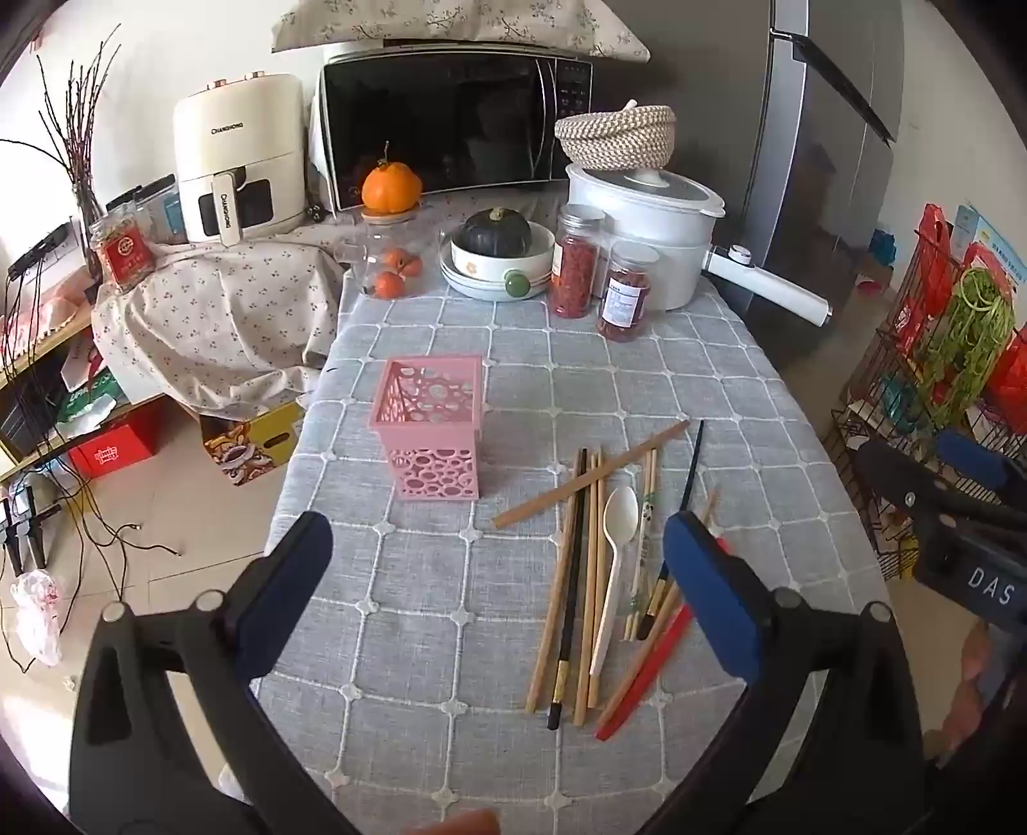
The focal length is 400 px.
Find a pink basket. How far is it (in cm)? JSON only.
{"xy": [443, 450], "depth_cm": 28.4}
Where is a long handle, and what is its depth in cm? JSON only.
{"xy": [768, 285], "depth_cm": 43.9}
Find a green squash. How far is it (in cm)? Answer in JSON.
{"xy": [497, 233], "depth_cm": 50.0}
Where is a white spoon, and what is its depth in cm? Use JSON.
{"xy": [622, 505], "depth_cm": 31.9}
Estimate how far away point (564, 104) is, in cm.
52.6
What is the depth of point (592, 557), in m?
0.29
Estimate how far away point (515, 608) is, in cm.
26.2
